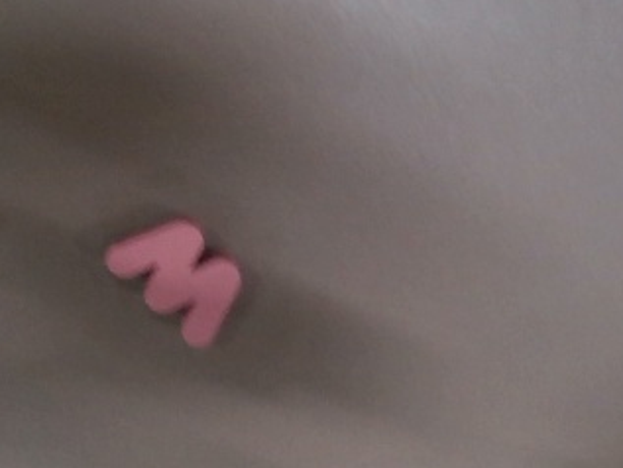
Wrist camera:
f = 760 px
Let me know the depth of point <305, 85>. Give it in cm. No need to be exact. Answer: 19 centimeters
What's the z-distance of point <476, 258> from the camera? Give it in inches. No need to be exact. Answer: 8 inches
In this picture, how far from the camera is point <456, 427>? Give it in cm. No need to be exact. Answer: 23 centimeters
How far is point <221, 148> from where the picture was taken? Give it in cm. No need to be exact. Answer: 19 centimeters
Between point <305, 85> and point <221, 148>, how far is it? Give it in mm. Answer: 27 millimeters
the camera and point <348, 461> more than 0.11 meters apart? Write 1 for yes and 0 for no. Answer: 1
